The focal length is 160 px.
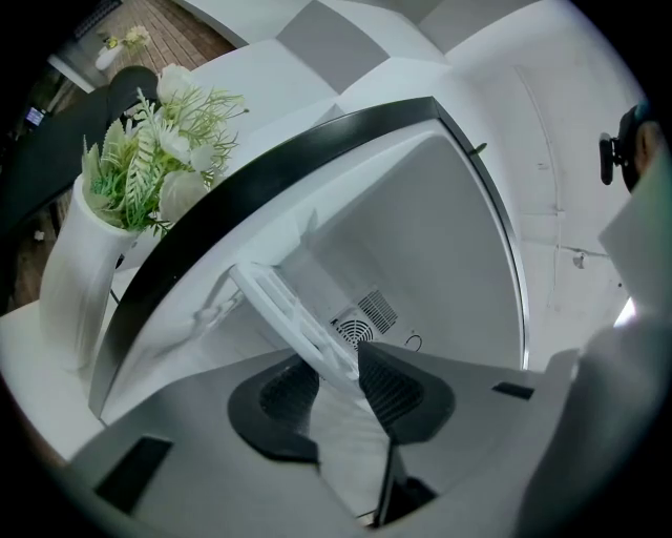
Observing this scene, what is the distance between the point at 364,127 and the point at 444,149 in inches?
2.54

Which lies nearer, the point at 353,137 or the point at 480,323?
the point at 353,137

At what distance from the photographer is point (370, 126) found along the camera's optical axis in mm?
63

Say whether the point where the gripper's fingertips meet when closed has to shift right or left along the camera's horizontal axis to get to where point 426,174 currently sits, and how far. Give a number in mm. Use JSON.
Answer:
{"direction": "right", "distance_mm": 61}

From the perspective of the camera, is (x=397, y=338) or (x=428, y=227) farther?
(x=397, y=338)

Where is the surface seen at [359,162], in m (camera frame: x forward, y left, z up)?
(0.064, -0.010, 0.047)

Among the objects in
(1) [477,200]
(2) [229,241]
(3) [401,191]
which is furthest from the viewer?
(3) [401,191]

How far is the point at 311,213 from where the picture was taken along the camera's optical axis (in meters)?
0.081

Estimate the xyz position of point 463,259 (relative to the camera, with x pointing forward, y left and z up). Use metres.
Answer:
(0.125, -0.119, 0.007)

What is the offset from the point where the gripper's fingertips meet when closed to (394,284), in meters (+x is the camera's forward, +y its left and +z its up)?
(0.173, -0.099, 0.020)

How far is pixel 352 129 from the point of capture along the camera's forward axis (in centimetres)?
6.1

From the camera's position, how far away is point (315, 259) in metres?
0.263

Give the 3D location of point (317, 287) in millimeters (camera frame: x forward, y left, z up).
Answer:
(265, 32, -35)

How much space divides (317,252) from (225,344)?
0.236 metres

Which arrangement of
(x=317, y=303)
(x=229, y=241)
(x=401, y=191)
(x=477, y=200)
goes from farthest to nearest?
(x=317, y=303) → (x=401, y=191) → (x=477, y=200) → (x=229, y=241)

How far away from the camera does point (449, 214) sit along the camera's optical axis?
110mm

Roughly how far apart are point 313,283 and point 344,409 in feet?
0.965

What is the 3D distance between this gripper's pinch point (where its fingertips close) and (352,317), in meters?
0.171

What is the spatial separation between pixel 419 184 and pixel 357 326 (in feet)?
0.796

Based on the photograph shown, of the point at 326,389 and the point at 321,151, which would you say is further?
the point at 326,389

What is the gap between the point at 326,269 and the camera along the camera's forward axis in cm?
26.7

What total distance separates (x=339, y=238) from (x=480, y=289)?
0.211 m

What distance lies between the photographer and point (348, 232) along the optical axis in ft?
0.875

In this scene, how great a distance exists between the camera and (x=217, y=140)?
81 mm

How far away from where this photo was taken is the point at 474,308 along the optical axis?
0.482 feet

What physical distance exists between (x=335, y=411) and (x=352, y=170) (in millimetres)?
422

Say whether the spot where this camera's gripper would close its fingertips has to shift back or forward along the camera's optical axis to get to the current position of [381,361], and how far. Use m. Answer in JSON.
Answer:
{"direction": "back", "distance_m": 0.029}
